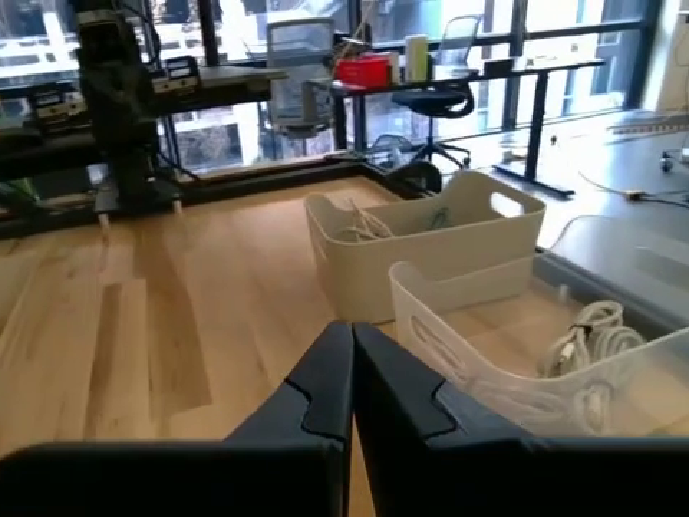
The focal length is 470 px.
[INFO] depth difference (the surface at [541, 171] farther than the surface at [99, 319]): 117.6 in.
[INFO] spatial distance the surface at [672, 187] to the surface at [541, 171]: 30.3 in.
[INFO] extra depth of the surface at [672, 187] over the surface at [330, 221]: 99.4 in.
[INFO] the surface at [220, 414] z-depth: 12.3 in.
